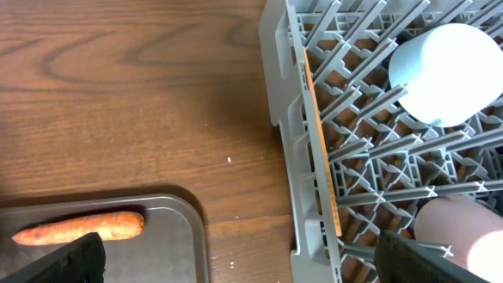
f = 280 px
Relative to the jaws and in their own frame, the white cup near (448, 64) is 8.7 inches to the right, 1.4 inches up and 9.0 inches forward.
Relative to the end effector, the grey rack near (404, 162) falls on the right.
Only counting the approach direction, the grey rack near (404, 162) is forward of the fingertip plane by 9.5 inches.
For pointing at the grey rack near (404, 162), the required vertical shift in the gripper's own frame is down.
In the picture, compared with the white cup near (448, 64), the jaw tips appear lower.
